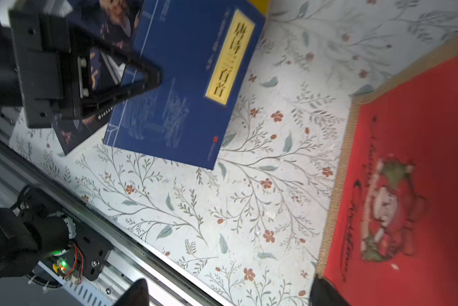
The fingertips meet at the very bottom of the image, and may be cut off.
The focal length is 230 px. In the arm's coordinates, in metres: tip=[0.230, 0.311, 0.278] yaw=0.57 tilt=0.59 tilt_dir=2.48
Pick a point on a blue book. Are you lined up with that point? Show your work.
Blue book: pixel (200, 25)
Where the gripper would land: (273, 213)
Gap right in the picture ~ -0.062 m
Gap up in the picture ~ 0.191 m
Picture right, in the arm's axes = (cos(yaw), sin(yaw)) = (cos(0.57), sin(0.57)) = (0.842, 0.540)
Picture up, in the arm's axes = (-sin(yaw), cos(yaw)) = (-0.540, 0.842)
Move = gap right * picture right + gap up * picture up = -0.062 * (0.842, 0.540) + 0.191 * (-0.540, 0.842) = (-0.155, 0.127) m
Target = tip + move = (0.230, 0.311) + (-0.155, 0.127) = (0.075, 0.438) m
Distance to move = sqrt((-0.155)**2 + 0.127**2) = 0.200 m
Lined up (within 0.02 m)? 0.200 >= 0.02, so no
